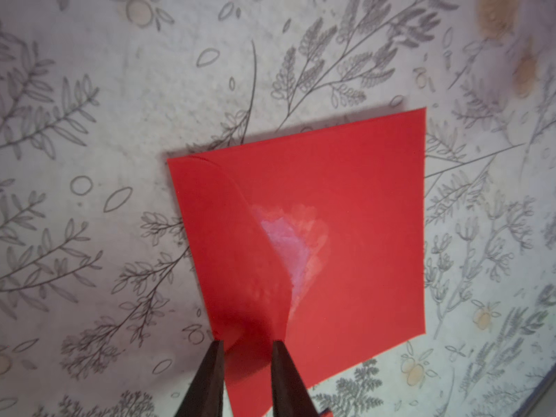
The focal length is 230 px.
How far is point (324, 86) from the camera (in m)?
0.091
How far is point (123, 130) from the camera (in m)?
0.075
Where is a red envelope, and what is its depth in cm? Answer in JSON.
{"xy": [302, 210], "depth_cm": 9.2}
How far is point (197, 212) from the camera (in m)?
0.081
